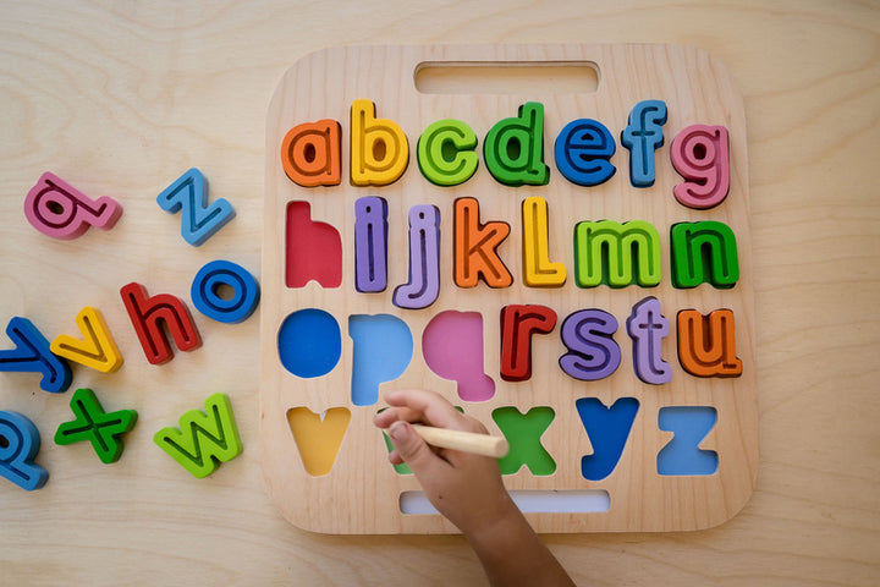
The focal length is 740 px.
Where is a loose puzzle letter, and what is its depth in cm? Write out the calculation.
Pixel: (67, 209)
Endpoints: (25, 201), (119, 218)
Apparent size = sqrt((119 - 25)**2 + (218 - 201)**2) = 96 px
True size ~ 6.3 cm
Distance from the camera = focal length * true size / apparent size = 740 * 6.3 / 96 = 48.6 cm
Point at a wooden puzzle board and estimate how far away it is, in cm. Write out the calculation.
Pixel: (568, 203)
Endpoints: (304, 60), (719, 522)
Apparent size = sqrt((719 - 304)**2 + (522 - 60)**2) = 621 px
True size ~ 38.7 cm
Distance from the camera = focal length * true size / apparent size = 740 * 38.7 / 621 = 46.1 cm
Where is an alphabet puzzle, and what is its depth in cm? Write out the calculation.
Pixel: (510, 286)
Endpoints: (264, 231), (752, 338)
Apparent size = sqrt((752 - 264)**2 + (338 - 231)**2) = 500 px
True size ~ 31.1 cm
Distance from the camera = focal length * true size / apparent size = 740 * 31.1 / 500 = 46.0 cm
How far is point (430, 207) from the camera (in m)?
0.462
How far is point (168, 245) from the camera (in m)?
0.492
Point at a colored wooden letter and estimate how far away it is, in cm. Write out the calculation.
Pixel: (422, 259)
Endpoints: (416, 308), (428, 206)
Apparent size = sqrt((428 - 416)**2 + (308 - 206)**2) = 103 px
True size ~ 6.4 cm
Distance from the camera = focal length * true size / apparent size = 740 * 6.4 / 103 = 46.0 cm
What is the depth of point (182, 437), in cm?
46.9
